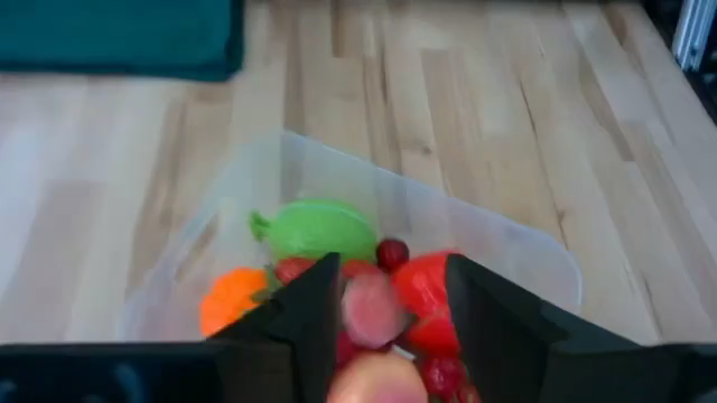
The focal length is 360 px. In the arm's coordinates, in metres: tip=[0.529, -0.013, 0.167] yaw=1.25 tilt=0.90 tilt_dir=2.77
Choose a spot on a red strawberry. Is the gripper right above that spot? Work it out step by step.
Red strawberry: at (287, 264)
Going straight down, the gripper lands at: (371, 336)
Gap right in the picture ≈ -0.048 m
Gap up in the picture ≈ 0.041 m
Picture right, in the arm's axes = (cos(yaw), sin(yaw)) = (cos(1.25), sin(1.25)) = (0.315, 0.949)
Picture up, in the arm's axes = (-sin(yaw), cos(yaw)) = (-0.949, 0.315)
Move = gap right × picture right + gap up × picture up = -0.048 × (0.315, 0.949) + 0.041 × (-0.949, 0.315) = (-0.054, -0.033) m
Target = tip + move = (0.529, -0.013) + (-0.054, -0.033) = (0.475, -0.046) m
Distance to move = √((-0.054)² + (-0.033)²) = 0.063 m
Lined up (within 0.02 m)? 0.063 ≥ 0.02, so no
